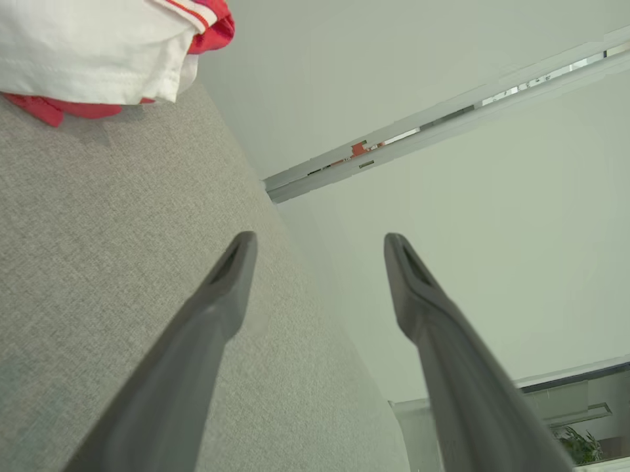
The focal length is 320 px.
- Taking depth into account, what's the distance between the spot at pixel (117, 217) and the garment at (41, 46)? Reply in plain English.
- Roughly 0.095 meters in a straight line.
- what is distance of the garment at (41, 46) to the camera
Reply in plain English.
- 0.135 meters from the camera.
- What depth does the camera see the spot at pixel (524, 114) at? Reply in plain English.
- 0.644 meters from the camera.
